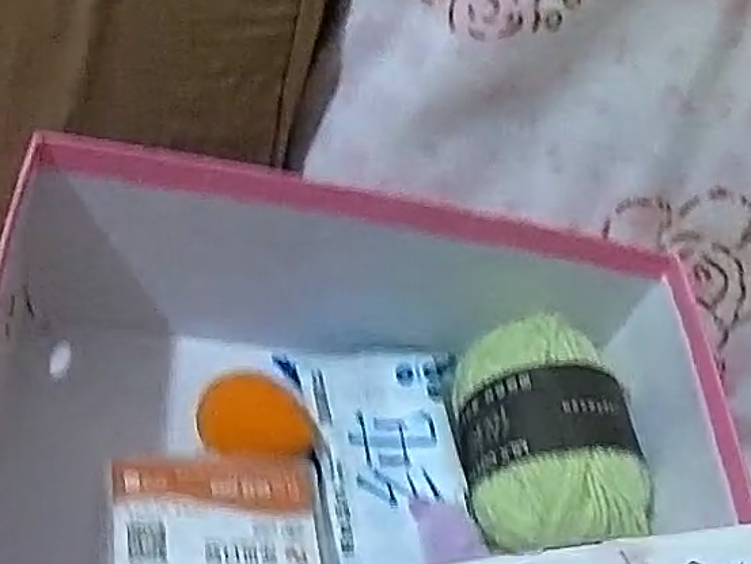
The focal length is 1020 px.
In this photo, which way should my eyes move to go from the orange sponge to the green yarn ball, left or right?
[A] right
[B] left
A
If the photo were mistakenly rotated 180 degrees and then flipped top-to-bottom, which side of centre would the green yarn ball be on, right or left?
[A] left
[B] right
A
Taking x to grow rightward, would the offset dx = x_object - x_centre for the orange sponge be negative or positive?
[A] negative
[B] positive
A
